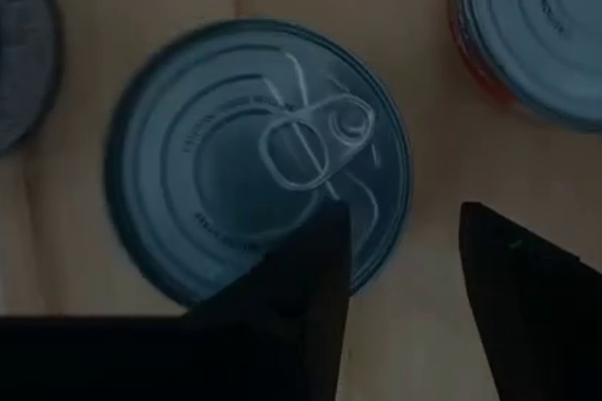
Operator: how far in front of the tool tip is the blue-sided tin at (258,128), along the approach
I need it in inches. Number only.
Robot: 0.6
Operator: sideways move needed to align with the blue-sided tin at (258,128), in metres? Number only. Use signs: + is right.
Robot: -0.038
